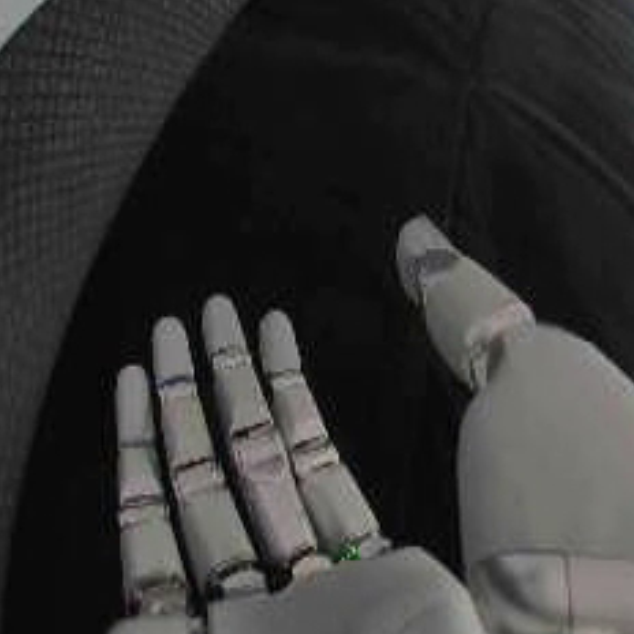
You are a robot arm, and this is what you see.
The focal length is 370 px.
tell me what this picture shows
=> a light grey robotic hand is held open with its fingers spread in front of a dark, fabric-like background.
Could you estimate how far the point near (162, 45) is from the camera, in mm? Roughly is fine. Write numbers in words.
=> Two hundred thirty-seven millimetres
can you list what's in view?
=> there's a pale grey robot hand with jointed fingers and a thumb, a black surface behind it, and a textured dark grey material on the left.
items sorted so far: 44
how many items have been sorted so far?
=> 44 items have been sorted so far.
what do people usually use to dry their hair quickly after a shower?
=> a hair dryer
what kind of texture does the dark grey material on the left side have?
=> it has a fine grid-like, woven-looking texture.
